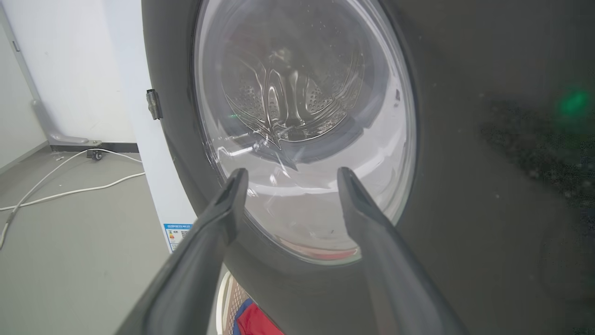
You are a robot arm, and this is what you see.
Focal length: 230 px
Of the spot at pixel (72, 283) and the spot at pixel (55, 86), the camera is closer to the spot at pixel (72, 283).
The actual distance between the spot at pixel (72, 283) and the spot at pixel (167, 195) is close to 365 mm.
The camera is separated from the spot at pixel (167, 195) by 497 mm.
